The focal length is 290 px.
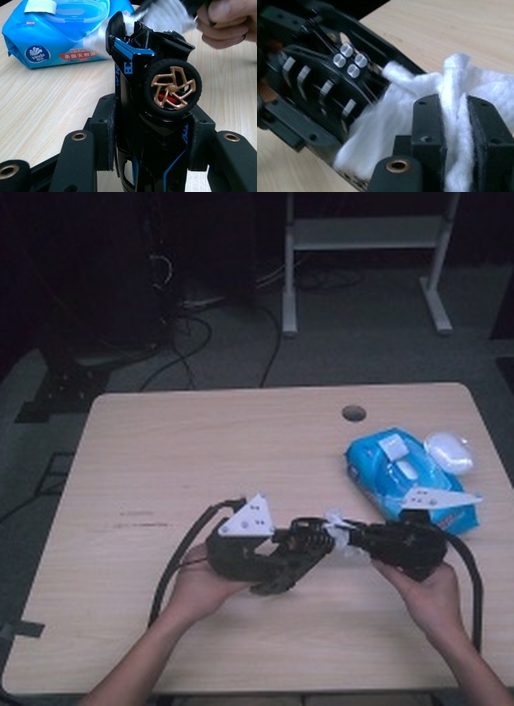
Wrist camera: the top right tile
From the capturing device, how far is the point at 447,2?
468 millimetres

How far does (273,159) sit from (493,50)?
0.901 feet

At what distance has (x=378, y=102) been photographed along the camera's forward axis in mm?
125

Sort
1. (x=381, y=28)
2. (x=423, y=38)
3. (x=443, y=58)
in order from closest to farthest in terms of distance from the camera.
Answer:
(x=443, y=58) < (x=423, y=38) < (x=381, y=28)

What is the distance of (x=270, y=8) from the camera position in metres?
0.178

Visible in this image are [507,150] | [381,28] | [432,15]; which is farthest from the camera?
[381,28]

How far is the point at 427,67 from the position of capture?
0.349 meters

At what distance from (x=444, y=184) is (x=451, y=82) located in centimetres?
3.5

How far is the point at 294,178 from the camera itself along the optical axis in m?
0.304

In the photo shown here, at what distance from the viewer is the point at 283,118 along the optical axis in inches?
5.56

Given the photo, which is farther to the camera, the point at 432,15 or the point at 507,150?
the point at 432,15

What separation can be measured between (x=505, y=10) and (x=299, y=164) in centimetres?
31.5

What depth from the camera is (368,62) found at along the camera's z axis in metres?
0.152

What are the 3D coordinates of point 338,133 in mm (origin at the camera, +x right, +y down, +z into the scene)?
(-22, 18, 145)

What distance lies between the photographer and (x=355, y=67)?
14.5cm

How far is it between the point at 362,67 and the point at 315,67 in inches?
0.87

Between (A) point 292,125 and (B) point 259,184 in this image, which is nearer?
(A) point 292,125

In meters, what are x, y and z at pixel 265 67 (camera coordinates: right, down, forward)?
(-0.079, -0.019, 0.206)

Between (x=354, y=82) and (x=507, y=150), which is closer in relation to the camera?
(x=507, y=150)

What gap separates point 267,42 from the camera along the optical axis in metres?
0.190

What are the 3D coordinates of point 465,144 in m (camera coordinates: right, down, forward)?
(0.024, 0.014, 0.084)

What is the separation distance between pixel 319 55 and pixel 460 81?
0.253 ft

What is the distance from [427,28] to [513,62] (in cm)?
17.0
